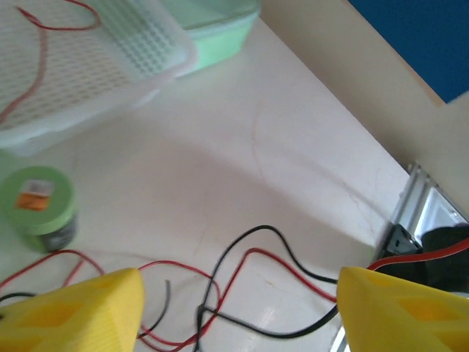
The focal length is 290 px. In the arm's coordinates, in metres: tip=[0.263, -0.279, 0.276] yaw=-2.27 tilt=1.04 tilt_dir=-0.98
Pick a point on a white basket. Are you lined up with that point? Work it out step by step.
White basket: at (111, 67)
Where the gripper would land, going straight down: (133, 323)
Offset right in the picture ≈ -0.088 m
Offset up in the picture ≈ 0.325 m
Picture right, in the arm's axes = (cos(yaw), sin(yaw)) = (cos(-2.27), sin(-2.27)) = (-0.644, -0.765)
Picture up, in the arm's axes = (-sin(yaw), cos(yaw)) = (0.765, -0.644)
Move = offset right * picture right + offset up * picture up = -0.088 * (-0.644, -0.765) + 0.325 * (0.765, -0.644) = (0.305, -0.142) m
Target = tip + move = (0.263, -0.279) + (0.305, -0.142) = (0.568, -0.421) m
Length of the move = sqrt(0.305^2 + (-0.142)^2) = 0.336 m
Lined up (within 0.02 m)? 0.336 >= 0.02, so no
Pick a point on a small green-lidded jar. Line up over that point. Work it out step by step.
Small green-lidded jar: at (38, 205)
Where the gripper would land, going straight down: (133, 323)
Offset right in the picture ≈ -0.095 m
Offset up in the picture ≈ 0.071 m
Picture right, in the arm's axes = (cos(yaw), sin(yaw)) = (cos(-2.27), sin(-2.27)) = (-0.644, -0.765)
Picture up, in the arm's axes = (-sin(yaw), cos(yaw)) = (0.765, -0.644)
Move = offset right * picture right + offset up * picture up = -0.095 * (-0.644, -0.765) + 0.071 * (0.765, -0.644) = (0.115, 0.027) m
Target = tip + move = (0.263, -0.279) + (0.115, 0.027) = (0.378, -0.252) m
Length of the move = sqrt(0.115^2 + 0.027^2) = 0.118 m
Lined up already (within 0.02 m)? 0.118 >= 0.02, so no
